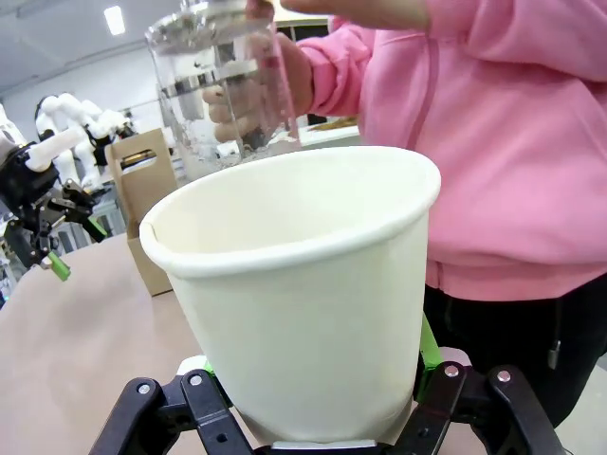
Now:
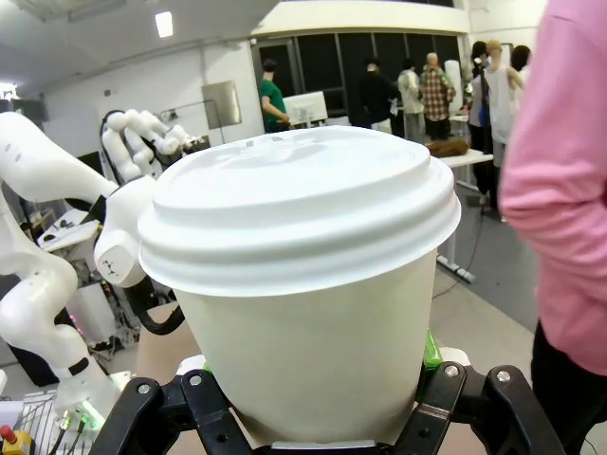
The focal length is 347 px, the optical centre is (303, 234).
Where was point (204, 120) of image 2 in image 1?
[159, 118]
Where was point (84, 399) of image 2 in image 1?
out of view
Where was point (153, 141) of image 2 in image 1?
[87, 126]
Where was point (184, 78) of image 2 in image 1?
[139, 76]
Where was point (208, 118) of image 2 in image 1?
[163, 116]
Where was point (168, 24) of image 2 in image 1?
[118, 19]
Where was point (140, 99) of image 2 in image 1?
[96, 99]
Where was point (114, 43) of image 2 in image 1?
[67, 41]
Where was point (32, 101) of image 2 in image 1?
out of view
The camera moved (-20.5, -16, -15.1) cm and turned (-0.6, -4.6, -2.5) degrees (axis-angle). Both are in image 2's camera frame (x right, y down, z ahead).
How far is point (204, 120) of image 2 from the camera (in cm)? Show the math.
Match in image 1: (159, 118)
Lens distortion: too large to triangulate
Depth ≈ 576.4 cm
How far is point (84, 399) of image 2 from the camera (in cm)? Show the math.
Match in image 1: out of view, so can't triangulate
Depth ≈ 62.2 cm
